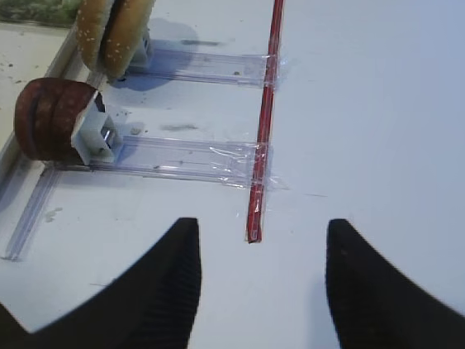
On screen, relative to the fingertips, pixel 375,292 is lower.
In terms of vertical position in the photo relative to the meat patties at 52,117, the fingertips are further down.
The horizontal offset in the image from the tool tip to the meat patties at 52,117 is 13 centimeters to the left.
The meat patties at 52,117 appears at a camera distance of 26 centimeters.
